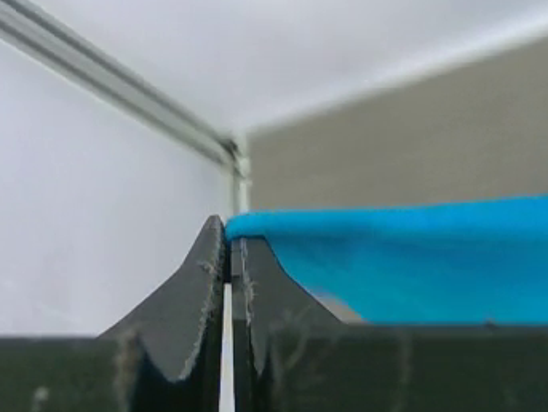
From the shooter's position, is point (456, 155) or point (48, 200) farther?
point (456, 155)

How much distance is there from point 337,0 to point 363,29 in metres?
0.052

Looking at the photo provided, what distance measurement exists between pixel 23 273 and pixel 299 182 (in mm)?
309

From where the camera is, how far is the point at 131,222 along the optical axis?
596 millimetres

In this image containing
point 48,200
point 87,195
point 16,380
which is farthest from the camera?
point 87,195

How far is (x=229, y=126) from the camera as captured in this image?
73.1 centimetres

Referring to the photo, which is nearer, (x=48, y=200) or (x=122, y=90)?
(x=48, y=200)

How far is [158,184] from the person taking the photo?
648 mm

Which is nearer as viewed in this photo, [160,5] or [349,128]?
[160,5]

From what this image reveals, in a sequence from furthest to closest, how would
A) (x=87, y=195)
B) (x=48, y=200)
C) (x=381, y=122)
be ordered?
(x=381, y=122)
(x=87, y=195)
(x=48, y=200)

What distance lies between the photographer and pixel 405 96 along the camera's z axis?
64.3 cm

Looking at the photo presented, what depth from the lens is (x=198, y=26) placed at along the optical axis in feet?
1.838

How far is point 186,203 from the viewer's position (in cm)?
67.9

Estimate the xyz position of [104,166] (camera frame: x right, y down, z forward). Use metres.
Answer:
(-0.158, -0.037, 0.579)

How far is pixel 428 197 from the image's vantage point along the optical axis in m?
0.600

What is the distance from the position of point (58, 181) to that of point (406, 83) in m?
0.359

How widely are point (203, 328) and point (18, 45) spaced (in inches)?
19.65

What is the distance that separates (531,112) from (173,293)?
54.5 centimetres

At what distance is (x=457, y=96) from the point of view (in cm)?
61.4

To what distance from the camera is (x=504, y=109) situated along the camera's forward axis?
586 mm

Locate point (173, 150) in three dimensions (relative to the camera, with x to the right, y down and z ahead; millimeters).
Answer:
(-110, -61, 681)

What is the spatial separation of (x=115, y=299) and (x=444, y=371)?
1.792ft

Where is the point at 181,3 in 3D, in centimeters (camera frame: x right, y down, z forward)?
(-8.1, -17.6, 53.1)
